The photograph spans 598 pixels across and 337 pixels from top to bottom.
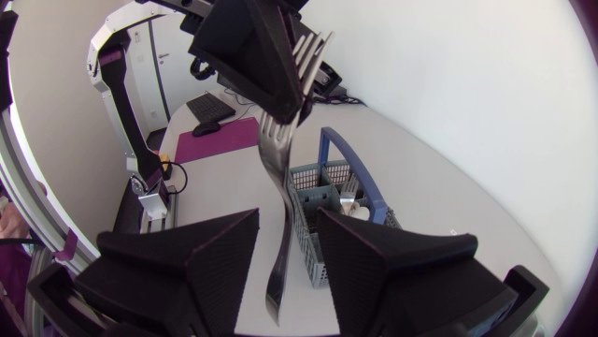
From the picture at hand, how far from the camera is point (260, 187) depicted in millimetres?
563

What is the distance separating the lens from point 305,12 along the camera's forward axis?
1.343 meters

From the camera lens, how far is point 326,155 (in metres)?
0.418

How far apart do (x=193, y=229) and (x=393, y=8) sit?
987 mm

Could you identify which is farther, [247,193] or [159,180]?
[247,193]

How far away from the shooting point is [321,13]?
3.782 ft

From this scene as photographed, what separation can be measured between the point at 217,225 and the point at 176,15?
2.806 meters

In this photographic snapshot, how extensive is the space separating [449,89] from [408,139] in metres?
0.267

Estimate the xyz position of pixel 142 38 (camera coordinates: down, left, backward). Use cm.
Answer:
(-146.4, 182.5, -183.6)

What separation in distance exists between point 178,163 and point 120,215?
1.252 metres

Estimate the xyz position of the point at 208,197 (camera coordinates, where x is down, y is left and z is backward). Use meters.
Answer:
(0.105, 0.219, -0.535)

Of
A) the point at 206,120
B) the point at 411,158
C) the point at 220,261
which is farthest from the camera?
the point at 206,120

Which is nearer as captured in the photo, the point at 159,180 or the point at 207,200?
the point at 159,180

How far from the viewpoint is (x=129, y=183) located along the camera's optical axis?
5.256 feet

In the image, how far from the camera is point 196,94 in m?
2.459

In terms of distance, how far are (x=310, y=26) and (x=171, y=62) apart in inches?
71.80

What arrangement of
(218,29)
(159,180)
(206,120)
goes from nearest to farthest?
(218,29) → (159,180) → (206,120)

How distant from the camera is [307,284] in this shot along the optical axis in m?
0.339

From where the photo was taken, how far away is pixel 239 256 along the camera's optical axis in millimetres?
98

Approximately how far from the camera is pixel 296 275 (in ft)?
1.165

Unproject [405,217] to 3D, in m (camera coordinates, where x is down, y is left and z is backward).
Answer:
(0.145, -0.279, -0.447)

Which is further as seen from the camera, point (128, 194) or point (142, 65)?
point (142, 65)

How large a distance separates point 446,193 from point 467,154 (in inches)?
7.75
